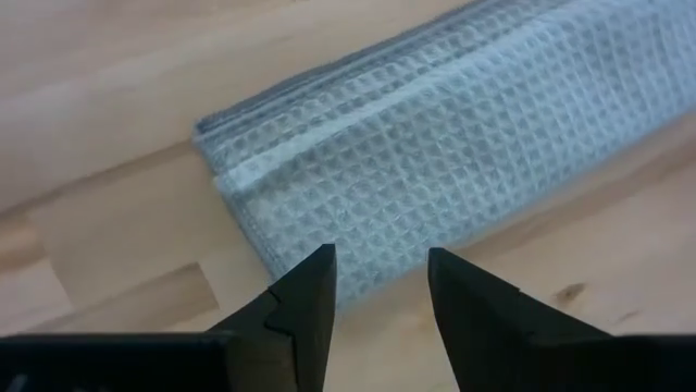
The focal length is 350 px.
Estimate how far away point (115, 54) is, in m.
0.141
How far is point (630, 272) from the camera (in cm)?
19.0
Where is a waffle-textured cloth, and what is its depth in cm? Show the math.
Position in the image: (405, 143)
Edges: (423, 27), (514, 210)
Size in pixels = √((514 − 423)² + (210 − 27)²) = 204 px
Physical size ≈ 9.8 cm
Depth = focal length × physical size ÷ size in pixels = 350 × 9.8 ÷ 204 = 16.8 cm
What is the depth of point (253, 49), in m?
0.149
